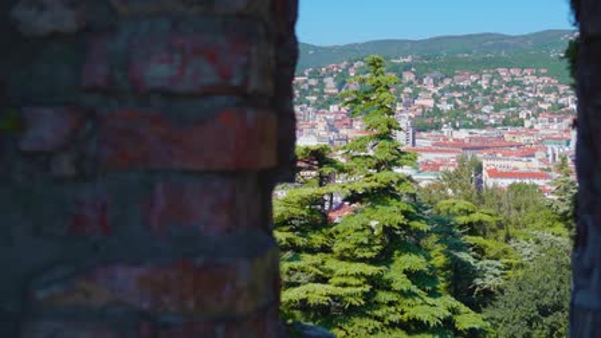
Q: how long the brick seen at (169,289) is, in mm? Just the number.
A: 240
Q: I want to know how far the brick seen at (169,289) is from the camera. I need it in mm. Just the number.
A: 997
